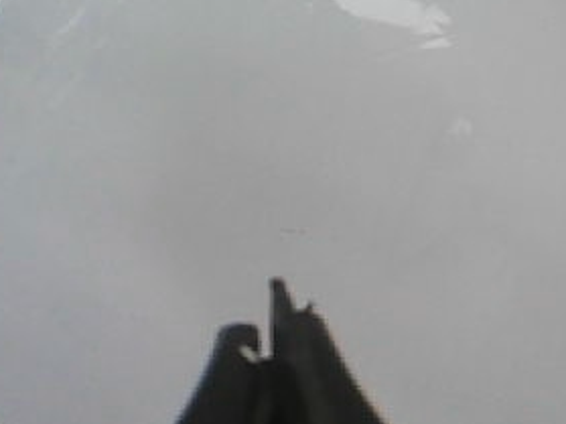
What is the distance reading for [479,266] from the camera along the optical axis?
44.8 centimetres

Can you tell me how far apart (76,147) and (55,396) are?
149mm

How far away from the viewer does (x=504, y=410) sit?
442mm

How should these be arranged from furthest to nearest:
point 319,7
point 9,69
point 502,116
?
point 9,69, point 319,7, point 502,116

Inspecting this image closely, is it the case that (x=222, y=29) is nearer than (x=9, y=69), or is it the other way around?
(x=222, y=29)

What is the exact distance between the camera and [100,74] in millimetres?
587

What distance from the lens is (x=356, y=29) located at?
48.3 centimetres

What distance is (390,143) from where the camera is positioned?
47.3cm

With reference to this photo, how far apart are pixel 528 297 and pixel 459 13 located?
0.424 ft

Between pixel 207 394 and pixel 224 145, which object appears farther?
pixel 224 145

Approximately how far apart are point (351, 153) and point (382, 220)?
36mm

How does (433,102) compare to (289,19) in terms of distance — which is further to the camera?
(289,19)

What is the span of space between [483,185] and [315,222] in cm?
9.2

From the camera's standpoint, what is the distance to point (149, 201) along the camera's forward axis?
0.564 meters

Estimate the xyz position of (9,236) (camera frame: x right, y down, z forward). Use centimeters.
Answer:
(-17.3, 1.5, 63.1)

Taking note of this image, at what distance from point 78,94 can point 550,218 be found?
300 mm

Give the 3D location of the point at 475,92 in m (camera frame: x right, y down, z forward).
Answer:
(0.086, -0.054, 0.446)

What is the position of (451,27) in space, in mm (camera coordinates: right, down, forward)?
(77, -84, 453)

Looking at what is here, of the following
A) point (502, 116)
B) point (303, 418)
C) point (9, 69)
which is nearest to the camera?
point (303, 418)

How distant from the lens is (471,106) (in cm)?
44.8

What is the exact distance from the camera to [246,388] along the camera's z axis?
9.7 centimetres

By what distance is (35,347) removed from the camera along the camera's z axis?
2.027 ft

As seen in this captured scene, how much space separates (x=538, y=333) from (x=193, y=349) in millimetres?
194
